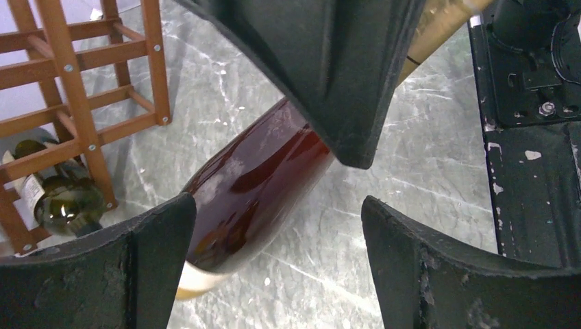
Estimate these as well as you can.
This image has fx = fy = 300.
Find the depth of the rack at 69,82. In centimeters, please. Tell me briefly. Close to 33.1 centimetres.
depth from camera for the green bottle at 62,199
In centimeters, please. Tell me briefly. Estimated at 35.7 centimetres.
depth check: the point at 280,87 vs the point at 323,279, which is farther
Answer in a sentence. The point at 323,279 is the more distant one.
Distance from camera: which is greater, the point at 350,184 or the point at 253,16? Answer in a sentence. The point at 350,184 is the farther one.
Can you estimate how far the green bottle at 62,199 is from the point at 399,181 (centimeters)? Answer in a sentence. That's roughly 39.5 centimetres.
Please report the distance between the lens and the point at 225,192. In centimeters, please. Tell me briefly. About 16.8 centimetres from the camera.
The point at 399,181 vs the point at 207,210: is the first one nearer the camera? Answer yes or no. no
